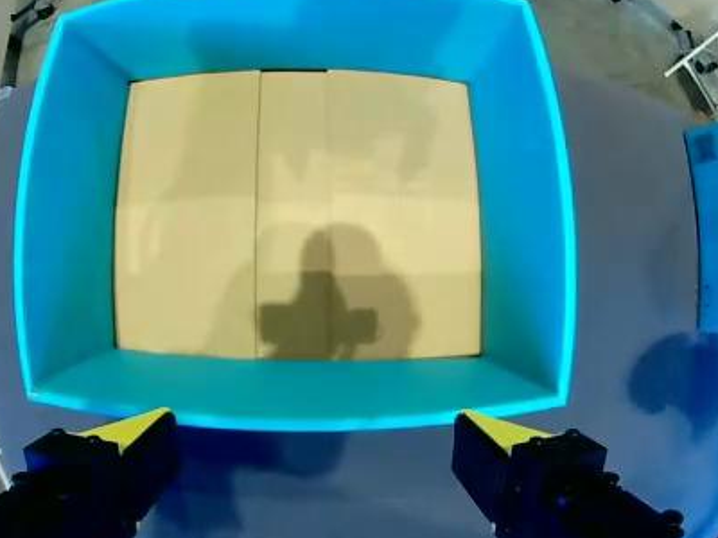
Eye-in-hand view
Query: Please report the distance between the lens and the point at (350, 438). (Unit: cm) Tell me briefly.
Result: Around 34.3 centimeters.
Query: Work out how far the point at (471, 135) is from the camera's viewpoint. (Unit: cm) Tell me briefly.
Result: It's about 35.4 centimeters away.
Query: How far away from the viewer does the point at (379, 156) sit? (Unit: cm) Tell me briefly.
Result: It's 34.3 centimeters away.
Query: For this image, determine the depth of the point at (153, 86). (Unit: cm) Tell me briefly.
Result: About 31.6 centimeters from the camera.
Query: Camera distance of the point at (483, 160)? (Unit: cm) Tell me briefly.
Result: It's about 33.8 centimeters away.
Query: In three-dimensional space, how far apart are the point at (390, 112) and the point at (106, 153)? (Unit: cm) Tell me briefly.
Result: Looks like 27.6 centimeters.
